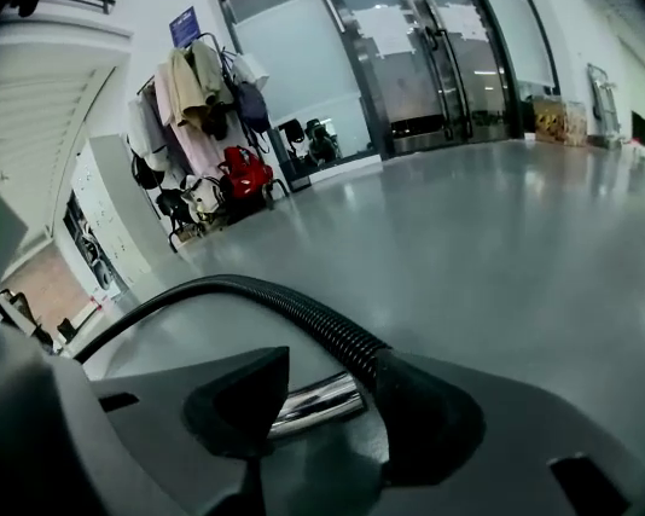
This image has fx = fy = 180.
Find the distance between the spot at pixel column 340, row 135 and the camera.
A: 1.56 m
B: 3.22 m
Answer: A: 1.56 m
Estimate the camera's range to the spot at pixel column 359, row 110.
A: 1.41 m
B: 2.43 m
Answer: A: 1.41 m
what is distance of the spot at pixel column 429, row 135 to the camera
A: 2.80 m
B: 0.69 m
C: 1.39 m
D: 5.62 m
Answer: C: 1.39 m
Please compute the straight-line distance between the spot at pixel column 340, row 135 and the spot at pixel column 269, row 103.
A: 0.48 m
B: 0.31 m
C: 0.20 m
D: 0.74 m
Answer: D: 0.74 m
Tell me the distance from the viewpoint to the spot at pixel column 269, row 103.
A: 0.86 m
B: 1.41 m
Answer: B: 1.41 m
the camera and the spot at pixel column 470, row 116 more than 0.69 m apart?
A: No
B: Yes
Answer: B: Yes
